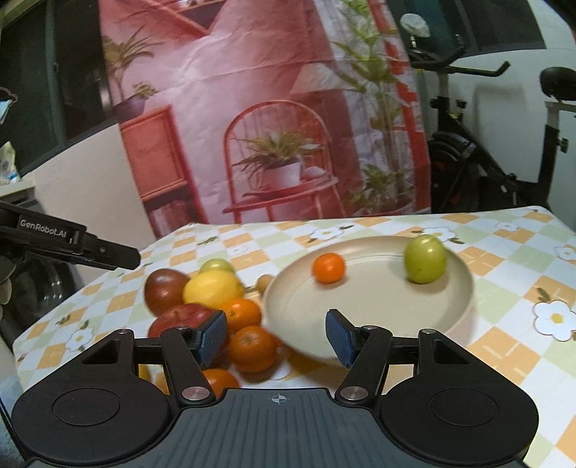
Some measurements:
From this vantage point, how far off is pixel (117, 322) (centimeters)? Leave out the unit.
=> 32.6
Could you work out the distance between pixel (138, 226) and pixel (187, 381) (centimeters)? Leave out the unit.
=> 131.0
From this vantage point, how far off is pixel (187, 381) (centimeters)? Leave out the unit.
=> 6.2
